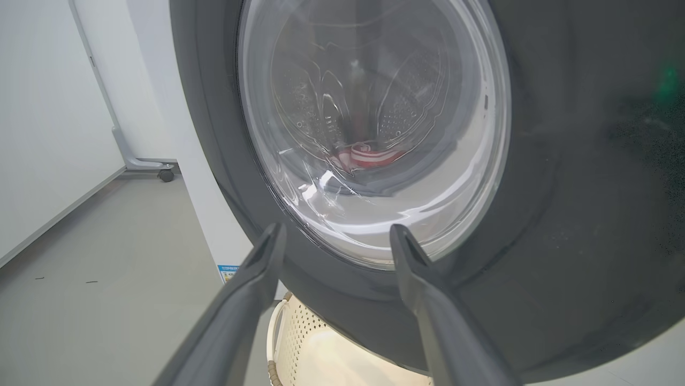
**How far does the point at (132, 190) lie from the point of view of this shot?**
around 41.6 inches

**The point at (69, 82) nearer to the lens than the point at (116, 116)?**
yep

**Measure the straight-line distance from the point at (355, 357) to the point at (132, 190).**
around 43.7 inches

